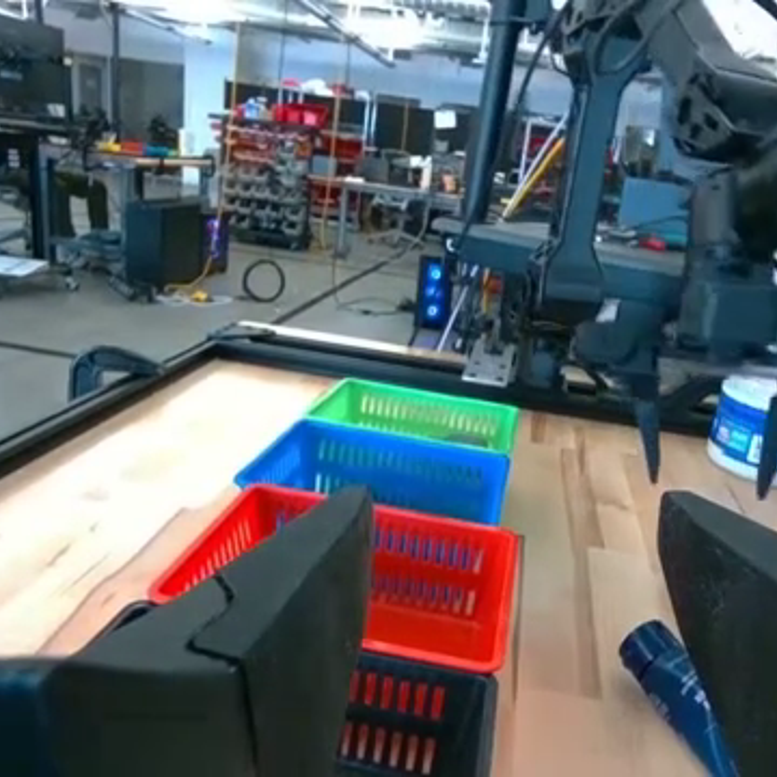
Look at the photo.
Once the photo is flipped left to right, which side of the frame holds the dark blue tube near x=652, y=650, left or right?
Left
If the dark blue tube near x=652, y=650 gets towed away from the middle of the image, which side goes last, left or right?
Left
